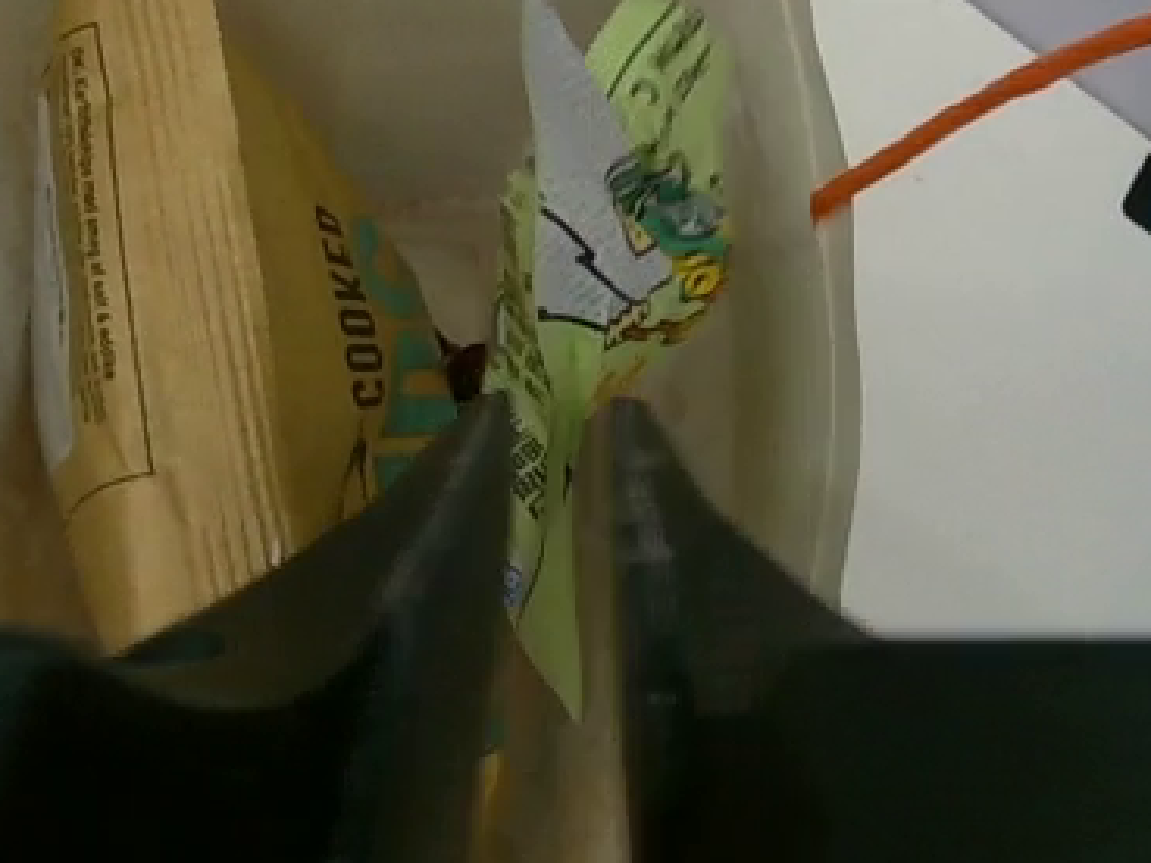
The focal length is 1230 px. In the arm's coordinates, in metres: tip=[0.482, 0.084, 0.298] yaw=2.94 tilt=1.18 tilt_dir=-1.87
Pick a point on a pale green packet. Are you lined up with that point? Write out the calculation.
Pale green packet: at (614, 267)
Where the gripper would land if lowered straight down: (559, 423)
Gap right in the image ≈ 0.005 m
Gap up in the image ≈ 0.017 m
Image right, in the arm's axes = (cos(yaw), sin(yaw)) = (cos(2.94), sin(2.94)) = (-0.980, 0.200)
Image up, in the arm's axes = (-sin(yaw), cos(yaw)) = (-0.200, -0.980)
Move = gap right × image right + gap up × image up = 0.005 × (-0.980, 0.200) + 0.017 × (-0.200, -0.980) = (-0.008, -0.016) m
Goal = tip + move = (0.482, 0.084) + (-0.008, -0.016) = (0.474, 0.068) m
Length of the move = √((-0.008)² + (-0.016)²) = 0.018 m
Lined up (within 0.02 m)? 0.018 < 0.02, so yes
